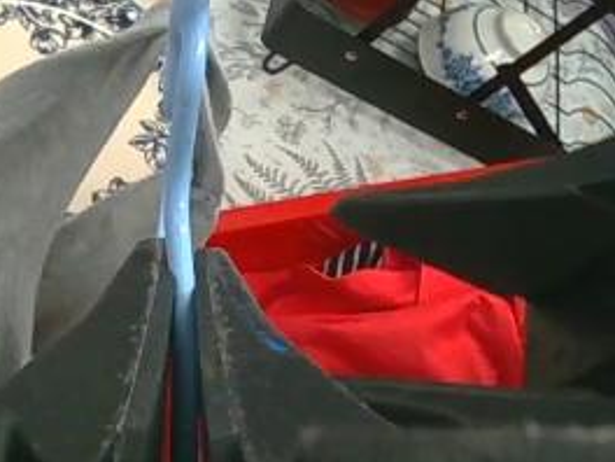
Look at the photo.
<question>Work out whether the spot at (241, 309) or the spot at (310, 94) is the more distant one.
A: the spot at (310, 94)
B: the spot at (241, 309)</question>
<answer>A</answer>
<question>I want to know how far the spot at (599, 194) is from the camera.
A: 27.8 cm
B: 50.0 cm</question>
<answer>A</answer>
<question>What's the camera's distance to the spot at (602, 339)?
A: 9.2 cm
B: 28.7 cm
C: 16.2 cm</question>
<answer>B</answer>
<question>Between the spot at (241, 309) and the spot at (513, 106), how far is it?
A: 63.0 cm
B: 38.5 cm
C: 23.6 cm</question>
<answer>A</answer>
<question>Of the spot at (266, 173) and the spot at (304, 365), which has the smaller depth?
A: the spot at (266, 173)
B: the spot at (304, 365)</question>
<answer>B</answer>
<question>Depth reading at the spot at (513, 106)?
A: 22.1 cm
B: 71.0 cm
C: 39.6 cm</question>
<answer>B</answer>
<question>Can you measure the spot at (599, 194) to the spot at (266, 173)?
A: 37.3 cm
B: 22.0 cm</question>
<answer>A</answer>
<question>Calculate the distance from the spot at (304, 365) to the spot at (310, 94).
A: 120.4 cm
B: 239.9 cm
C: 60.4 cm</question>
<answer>C</answer>
